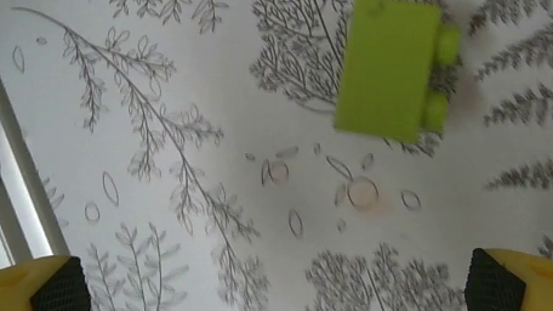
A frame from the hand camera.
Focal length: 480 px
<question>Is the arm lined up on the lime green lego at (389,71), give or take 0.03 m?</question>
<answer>no</answer>
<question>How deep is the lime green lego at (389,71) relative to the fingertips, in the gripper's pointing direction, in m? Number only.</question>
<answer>0.03</answer>
